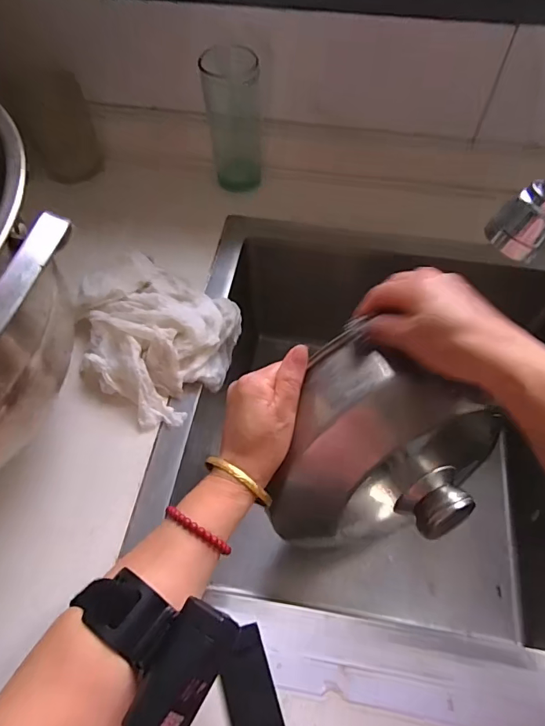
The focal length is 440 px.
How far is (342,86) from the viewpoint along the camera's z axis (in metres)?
0.513

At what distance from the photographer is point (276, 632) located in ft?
1.009

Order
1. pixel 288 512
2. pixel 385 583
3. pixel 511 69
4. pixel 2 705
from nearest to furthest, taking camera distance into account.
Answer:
pixel 2 705 → pixel 288 512 → pixel 511 69 → pixel 385 583

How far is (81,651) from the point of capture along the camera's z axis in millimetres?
253

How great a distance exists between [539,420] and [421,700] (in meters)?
0.200

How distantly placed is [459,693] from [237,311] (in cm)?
34.9

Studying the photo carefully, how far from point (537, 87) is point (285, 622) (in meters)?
0.547

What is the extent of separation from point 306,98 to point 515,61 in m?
0.215

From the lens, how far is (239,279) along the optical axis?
0.540 metres

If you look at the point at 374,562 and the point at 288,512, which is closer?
the point at 288,512

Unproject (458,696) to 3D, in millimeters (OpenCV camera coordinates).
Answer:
(121, 217, 285)

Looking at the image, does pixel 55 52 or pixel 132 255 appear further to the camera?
pixel 55 52

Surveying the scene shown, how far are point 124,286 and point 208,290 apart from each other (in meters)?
0.083

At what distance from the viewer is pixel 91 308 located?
1.392 ft

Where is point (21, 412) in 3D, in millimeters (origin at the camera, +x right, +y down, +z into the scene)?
(-166, 33, 298)

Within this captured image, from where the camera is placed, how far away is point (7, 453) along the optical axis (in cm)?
30.1

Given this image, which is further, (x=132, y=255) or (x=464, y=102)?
(x=464, y=102)

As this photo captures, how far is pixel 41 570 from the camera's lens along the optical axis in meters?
0.344

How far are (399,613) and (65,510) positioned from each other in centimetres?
37.5

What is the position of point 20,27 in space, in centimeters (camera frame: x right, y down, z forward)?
(-27.7, -36.9, 49.8)

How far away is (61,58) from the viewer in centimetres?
54.8

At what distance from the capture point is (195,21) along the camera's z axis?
0.607m

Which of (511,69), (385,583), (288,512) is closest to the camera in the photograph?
(288,512)
